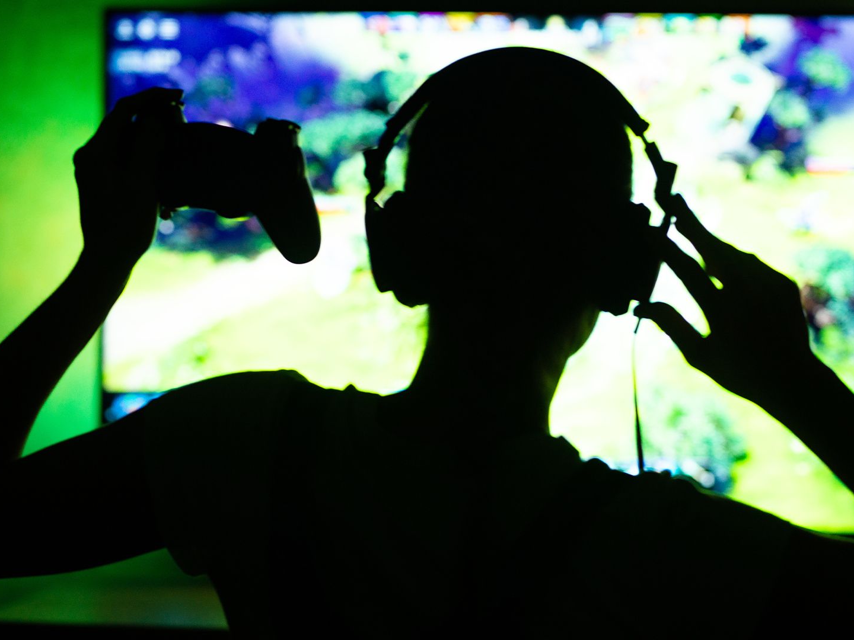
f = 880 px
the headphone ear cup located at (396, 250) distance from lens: 0.58 meters.
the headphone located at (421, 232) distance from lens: 0.55 meters.
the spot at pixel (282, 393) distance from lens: 0.54 meters.
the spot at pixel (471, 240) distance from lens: 0.55 meters.
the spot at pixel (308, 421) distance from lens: 0.53 meters.
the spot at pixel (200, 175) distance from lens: 0.60 meters.
